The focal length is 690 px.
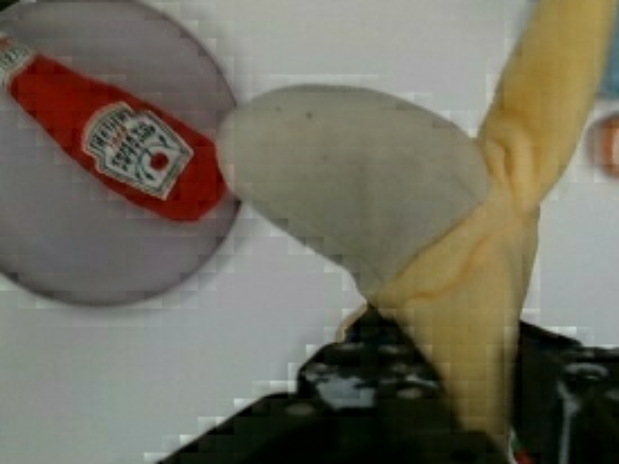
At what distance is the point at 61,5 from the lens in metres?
0.499

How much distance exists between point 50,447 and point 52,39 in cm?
29.9

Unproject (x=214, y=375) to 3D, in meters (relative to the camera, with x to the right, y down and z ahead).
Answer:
(-0.072, 0.109, 0.532)

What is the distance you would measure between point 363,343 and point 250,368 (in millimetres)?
407

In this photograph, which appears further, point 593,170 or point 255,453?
point 593,170

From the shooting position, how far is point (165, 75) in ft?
1.661

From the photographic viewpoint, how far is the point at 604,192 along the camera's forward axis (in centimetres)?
53.8

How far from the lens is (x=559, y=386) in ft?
0.431

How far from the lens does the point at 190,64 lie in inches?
20.00

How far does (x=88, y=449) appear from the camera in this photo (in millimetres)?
526

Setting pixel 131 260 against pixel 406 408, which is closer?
pixel 406 408

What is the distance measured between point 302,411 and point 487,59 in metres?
0.464

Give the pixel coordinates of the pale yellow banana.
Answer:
(496, 262)

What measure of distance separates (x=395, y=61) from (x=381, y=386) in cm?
43.5

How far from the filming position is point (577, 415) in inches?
4.89

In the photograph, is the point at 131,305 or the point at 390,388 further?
the point at 131,305

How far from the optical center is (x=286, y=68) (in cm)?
51.4

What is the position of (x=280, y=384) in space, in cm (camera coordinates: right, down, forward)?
(-2.2, 11.6, 53.5)
